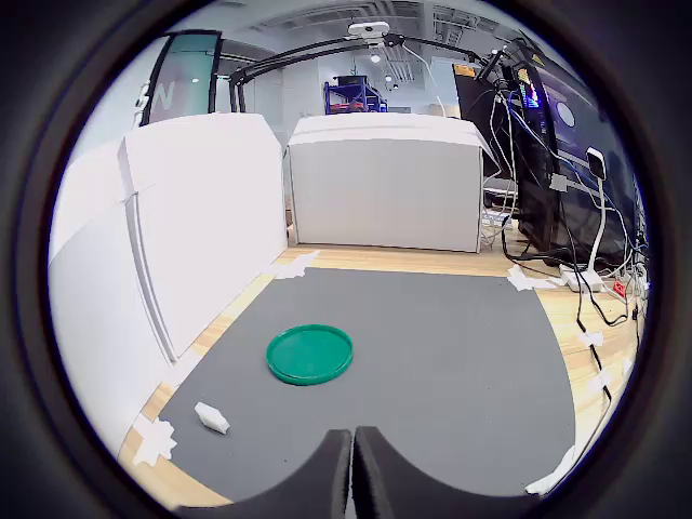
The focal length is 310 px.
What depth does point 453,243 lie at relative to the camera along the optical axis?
0.49 m

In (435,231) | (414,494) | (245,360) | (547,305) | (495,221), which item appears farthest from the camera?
(495,221)

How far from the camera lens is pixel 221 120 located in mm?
337

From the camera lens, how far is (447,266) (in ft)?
1.47

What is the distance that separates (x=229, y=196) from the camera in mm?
369

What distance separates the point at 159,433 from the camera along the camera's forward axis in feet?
0.54

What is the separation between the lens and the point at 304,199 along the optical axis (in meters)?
0.53

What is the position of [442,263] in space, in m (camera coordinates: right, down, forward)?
(0.144, -0.008, 0.458)

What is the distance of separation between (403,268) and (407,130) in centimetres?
22.8

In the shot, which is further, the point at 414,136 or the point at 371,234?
the point at 371,234

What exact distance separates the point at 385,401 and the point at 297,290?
22.7 cm

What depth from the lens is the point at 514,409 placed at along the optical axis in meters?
0.18

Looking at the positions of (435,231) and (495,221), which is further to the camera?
(495,221)

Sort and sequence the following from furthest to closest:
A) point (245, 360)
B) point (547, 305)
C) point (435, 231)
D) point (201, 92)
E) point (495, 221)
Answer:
1. point (201, 92)
2. point (495, 221)
3. point (435, 231)
4. point (547, 305)
5. point (245, 360)

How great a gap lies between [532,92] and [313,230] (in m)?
0.53

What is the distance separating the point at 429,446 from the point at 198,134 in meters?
0.40

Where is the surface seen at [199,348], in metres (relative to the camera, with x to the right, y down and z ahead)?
(-0.171, 0.092, 0.297)

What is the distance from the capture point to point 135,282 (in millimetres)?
209

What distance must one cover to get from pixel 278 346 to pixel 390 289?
6.70 inches

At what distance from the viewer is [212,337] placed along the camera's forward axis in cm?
31.7

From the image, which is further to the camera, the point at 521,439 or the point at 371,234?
the point at 371,234

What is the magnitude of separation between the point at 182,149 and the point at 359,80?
4.10 m

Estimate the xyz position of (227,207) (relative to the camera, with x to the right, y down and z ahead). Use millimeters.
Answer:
(-160, -81, 368)
